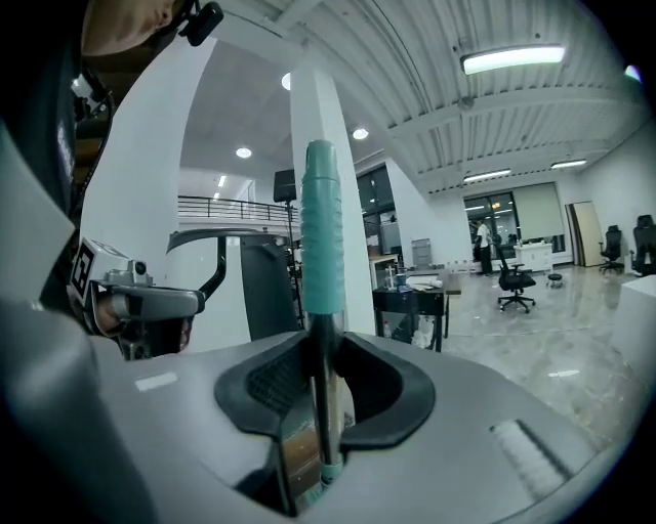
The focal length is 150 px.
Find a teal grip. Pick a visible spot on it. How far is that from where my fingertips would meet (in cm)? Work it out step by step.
Where the fingertips would meet: pixel (319, 328), depth ≈ 10.7 cm
Teal grip: pixel (320, 188), depth ≈ 8.6 cm
Ahead = object depth - fingertip depth = 8.6 - 10.7 = -2.1 cm
Right of the fingertips ≈ 0.2 cm
Down from the fingertips ≈ -9.2 cm
Total distance = √(ahead² + right² + down²) = √((-2.1)² + 0.2² + (-9.2)²) = 9.4 cm
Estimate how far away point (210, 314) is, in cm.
57.6
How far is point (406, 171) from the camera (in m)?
2.690
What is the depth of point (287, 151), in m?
5.416
